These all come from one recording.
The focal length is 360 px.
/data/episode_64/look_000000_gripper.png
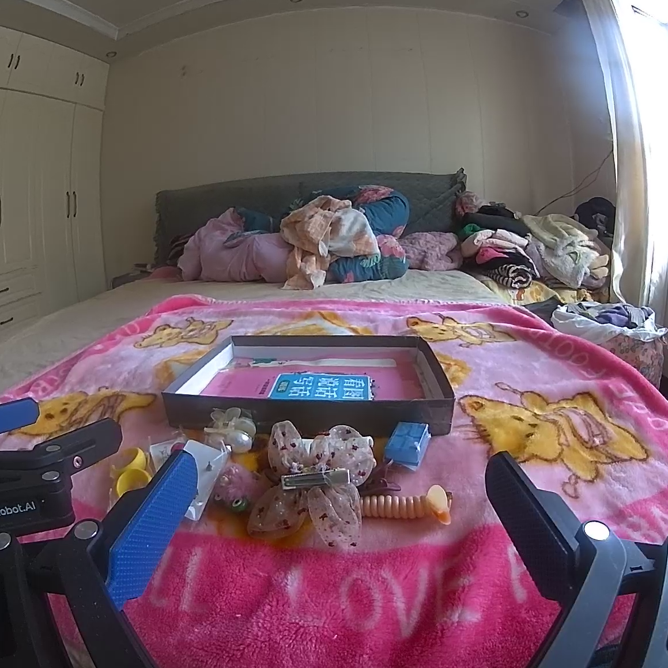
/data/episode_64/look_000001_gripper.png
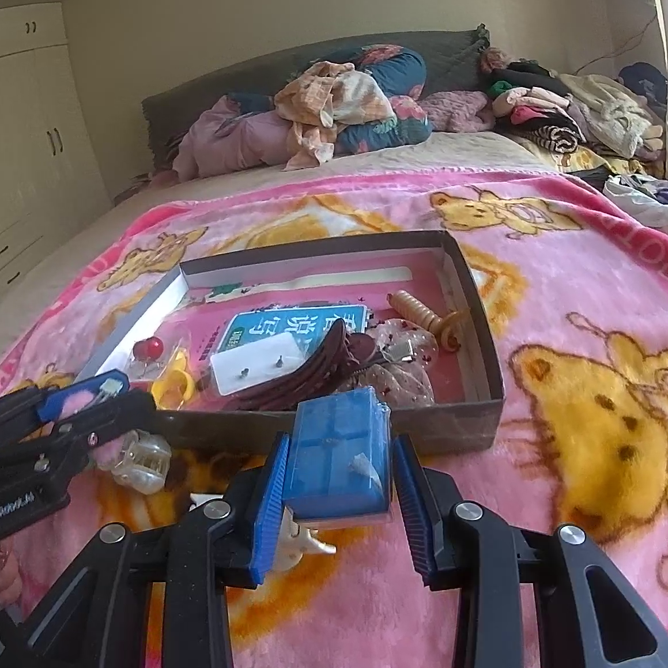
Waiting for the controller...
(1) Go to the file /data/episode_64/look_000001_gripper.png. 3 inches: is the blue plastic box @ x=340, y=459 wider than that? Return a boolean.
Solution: False
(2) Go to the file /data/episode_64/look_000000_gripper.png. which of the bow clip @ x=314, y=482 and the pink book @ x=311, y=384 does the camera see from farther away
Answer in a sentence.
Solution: Depth comparison of the bow clip @ x=314, y=482 and the pink book @ x=311, y=384: the farther is the pink book.
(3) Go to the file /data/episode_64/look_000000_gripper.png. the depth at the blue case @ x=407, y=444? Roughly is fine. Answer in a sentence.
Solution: The blue case @ x=407, y=444 has a depth from the camera of 11 inches.
